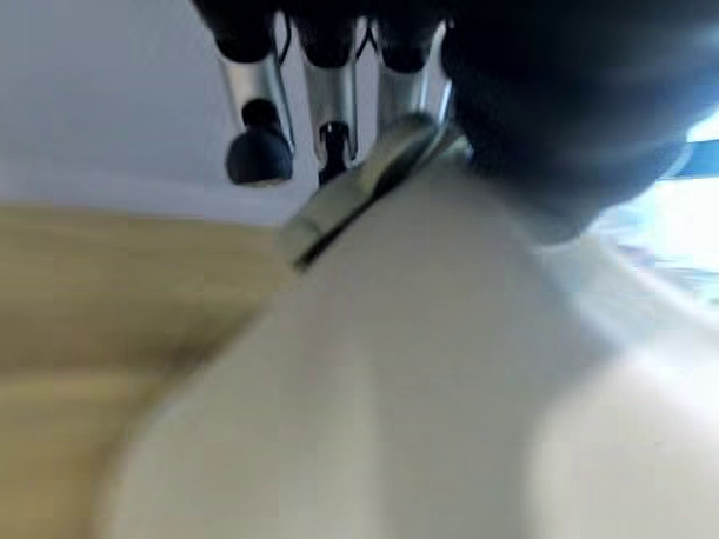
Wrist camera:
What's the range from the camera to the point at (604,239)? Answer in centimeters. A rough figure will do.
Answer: Approx. 9 centimeters.
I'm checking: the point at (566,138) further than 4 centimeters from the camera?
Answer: Yes.
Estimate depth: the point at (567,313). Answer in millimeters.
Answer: Approx. 77 millimeters.
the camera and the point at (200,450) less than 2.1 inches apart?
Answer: No.
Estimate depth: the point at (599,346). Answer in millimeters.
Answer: Approx. 75 millimeters.
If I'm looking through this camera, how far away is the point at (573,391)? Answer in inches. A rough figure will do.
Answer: Approx. 3 inches.
